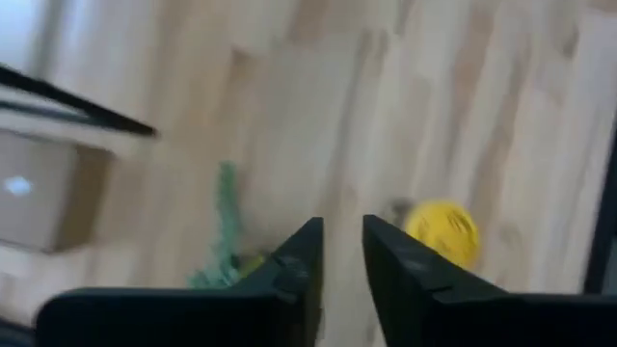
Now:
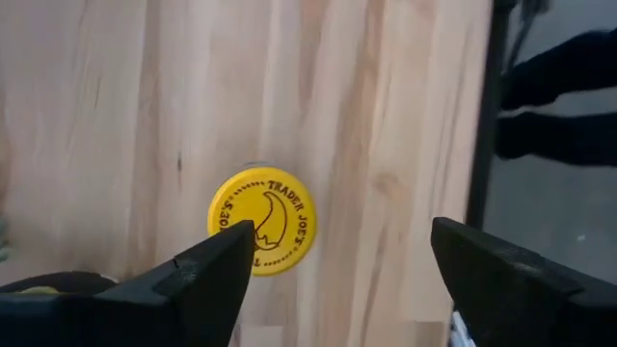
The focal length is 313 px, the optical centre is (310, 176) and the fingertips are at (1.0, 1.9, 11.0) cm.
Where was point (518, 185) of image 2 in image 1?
out of view
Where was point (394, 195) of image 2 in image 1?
[515, 244]
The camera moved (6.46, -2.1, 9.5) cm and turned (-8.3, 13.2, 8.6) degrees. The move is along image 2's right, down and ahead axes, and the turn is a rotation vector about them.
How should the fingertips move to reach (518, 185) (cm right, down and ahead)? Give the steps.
In image 1: out of view, so can't triangulate
Estimated depth ≈ 29.4 cm
Right of the camera ≈ 19.7 cm
Down from the camera ≈ 0.9 cm
From the fingertips = (right, down, depth) - fingertips = (19.7, 0.9, 29.4) - (1.0, 1.9, 11.0) = (18.7, -1.0, 18.4) cm
Is that point where the fingertips would close? no
